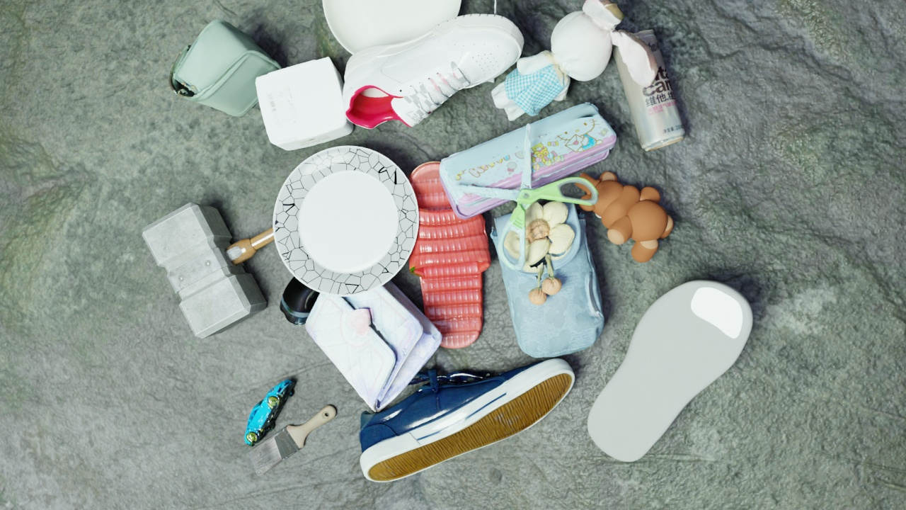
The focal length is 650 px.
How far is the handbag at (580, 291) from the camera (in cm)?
79.1
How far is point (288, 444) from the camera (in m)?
0.904
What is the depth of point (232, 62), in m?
0.799
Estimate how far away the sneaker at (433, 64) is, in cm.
77.5
